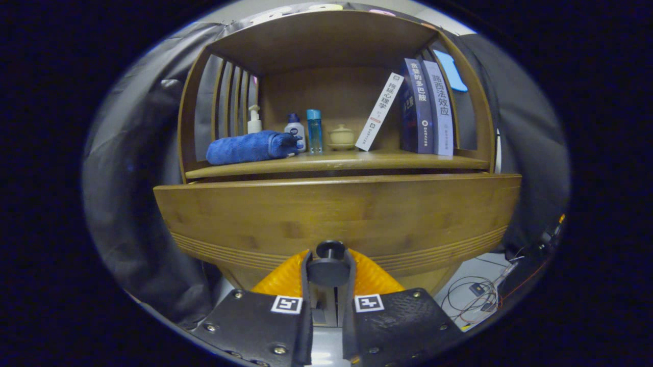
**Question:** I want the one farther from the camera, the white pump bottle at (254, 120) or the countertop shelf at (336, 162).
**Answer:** the white pump bottle

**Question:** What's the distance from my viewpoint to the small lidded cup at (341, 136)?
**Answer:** 16.0 inches

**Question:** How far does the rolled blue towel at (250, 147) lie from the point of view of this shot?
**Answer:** 10.0 inches

